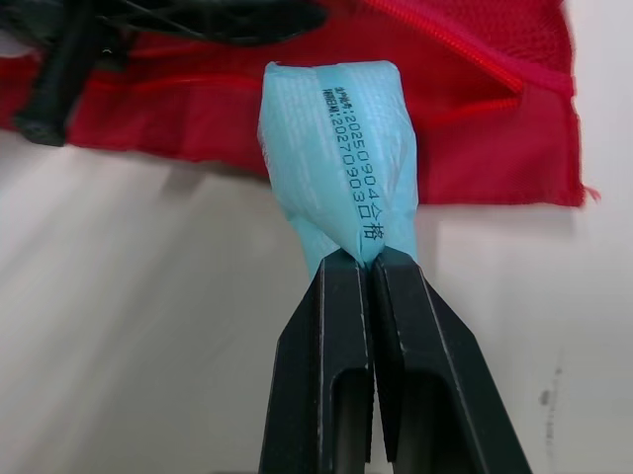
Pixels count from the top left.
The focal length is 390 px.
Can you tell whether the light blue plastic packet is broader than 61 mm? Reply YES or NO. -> NO
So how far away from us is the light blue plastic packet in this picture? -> about 98 mm
